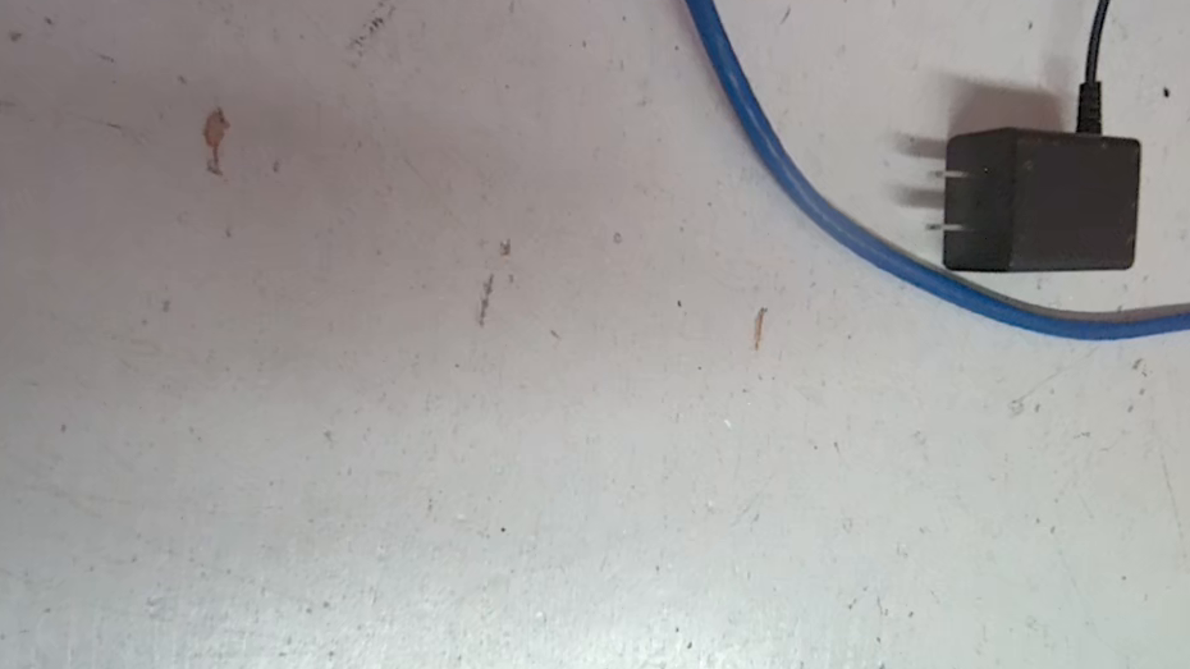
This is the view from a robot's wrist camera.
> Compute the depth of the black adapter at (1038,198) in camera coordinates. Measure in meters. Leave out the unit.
0.222
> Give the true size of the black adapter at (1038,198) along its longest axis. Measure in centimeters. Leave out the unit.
5.5
